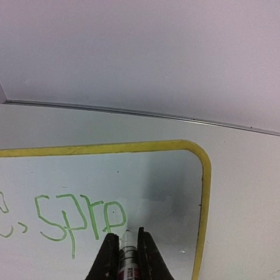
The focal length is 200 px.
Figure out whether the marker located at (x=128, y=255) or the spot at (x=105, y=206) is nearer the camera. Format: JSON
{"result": "marker located at (x=128, y=255)"}
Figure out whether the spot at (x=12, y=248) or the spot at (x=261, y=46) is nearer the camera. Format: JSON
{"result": "spot at (x=12, y=248)"}
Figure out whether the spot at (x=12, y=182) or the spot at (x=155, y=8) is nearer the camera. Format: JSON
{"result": "spot at (x=12, y=182)"}
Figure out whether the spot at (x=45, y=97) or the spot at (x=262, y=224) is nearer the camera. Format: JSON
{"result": "spot at (x=262, y=224)"}
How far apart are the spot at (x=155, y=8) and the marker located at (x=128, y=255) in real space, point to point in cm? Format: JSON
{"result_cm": 41.0}
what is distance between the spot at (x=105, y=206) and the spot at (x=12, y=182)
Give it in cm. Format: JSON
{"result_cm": 7.8}
